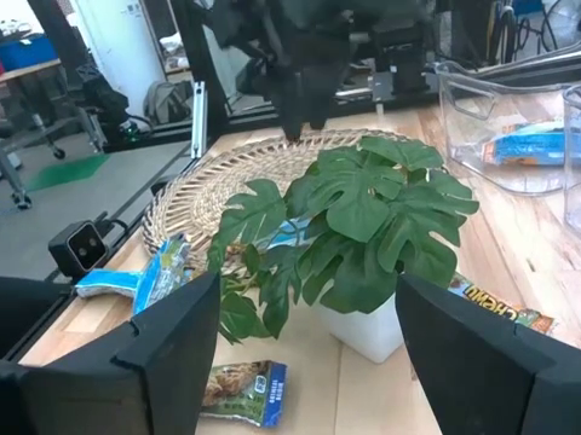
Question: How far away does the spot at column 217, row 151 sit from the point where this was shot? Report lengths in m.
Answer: Roughly 0.714 m.

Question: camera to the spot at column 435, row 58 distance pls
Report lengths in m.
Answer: It's 0.697 m away.

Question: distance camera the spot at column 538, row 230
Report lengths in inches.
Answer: About 13.6 in from the camera.

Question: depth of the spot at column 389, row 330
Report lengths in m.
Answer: Around 0.254 m.

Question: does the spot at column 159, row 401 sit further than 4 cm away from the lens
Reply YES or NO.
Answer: YES.

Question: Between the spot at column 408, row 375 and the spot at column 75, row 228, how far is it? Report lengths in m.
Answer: About 0.361 m apart.

